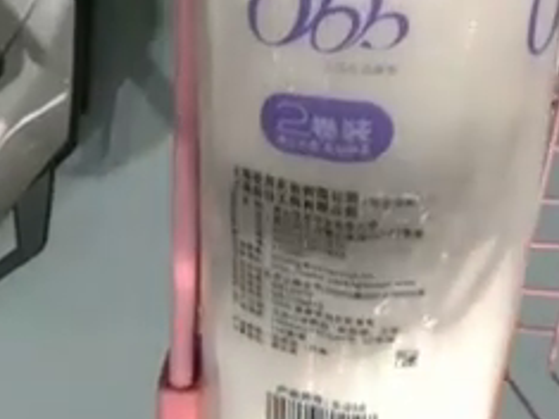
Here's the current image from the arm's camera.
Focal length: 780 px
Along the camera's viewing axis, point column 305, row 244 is 6.8 inches out.
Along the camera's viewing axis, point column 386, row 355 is 7.1 inches out.
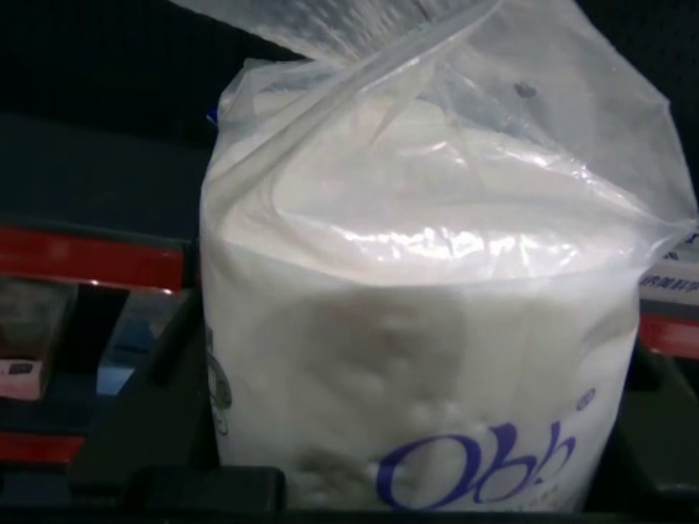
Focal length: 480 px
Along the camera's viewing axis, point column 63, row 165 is 16.6 inches out.
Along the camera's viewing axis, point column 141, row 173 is 17.2 inches out.
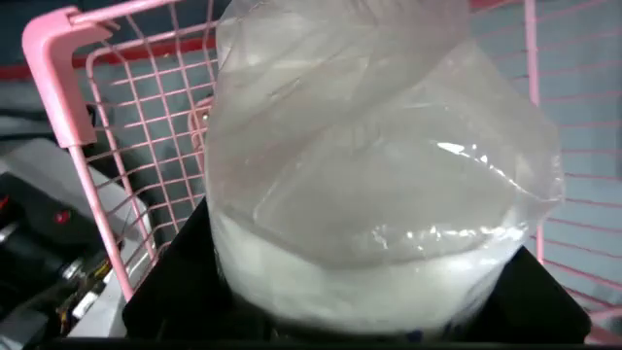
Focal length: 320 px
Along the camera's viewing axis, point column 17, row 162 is 25.0 inches out.
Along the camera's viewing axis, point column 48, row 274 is 27.6 inches out.
